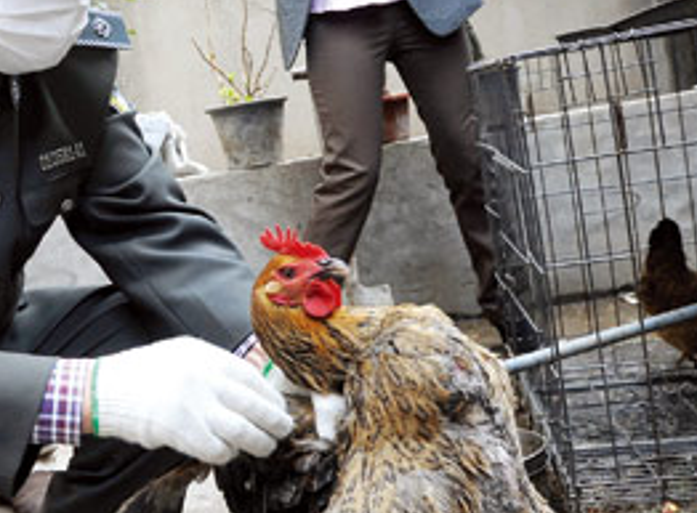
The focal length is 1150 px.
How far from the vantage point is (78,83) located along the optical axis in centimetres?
228

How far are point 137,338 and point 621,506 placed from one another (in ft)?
4.35

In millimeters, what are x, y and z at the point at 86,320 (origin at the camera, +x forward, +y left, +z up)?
(2466, 564, -137)

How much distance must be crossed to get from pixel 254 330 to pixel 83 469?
57cm

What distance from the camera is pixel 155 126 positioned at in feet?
16.4

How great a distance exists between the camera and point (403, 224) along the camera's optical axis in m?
5.23

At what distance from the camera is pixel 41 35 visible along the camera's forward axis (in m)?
2.00

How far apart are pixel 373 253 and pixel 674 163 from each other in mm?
1414

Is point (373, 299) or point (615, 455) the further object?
point (373, 299)

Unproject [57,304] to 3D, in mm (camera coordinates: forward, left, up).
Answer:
(2542, 646, -106)

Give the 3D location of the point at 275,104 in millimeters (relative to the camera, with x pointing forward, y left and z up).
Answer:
(5138, 328, 679)

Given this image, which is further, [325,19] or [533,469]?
[325,19]

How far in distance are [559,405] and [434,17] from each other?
5.31ft

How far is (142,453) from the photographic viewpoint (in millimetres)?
2274

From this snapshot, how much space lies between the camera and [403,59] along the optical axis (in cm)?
416

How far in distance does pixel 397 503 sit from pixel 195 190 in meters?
3.66

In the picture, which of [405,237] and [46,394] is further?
[405,237]

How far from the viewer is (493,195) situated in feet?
12.6

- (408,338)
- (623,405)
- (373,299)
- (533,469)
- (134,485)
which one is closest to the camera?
(408,338)

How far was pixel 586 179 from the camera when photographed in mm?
5407

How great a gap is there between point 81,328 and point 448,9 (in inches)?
82.4

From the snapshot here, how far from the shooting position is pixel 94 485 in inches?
91.8

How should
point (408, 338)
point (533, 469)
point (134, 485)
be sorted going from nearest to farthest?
point (408, 338), point (134, 485), point (533, 469)
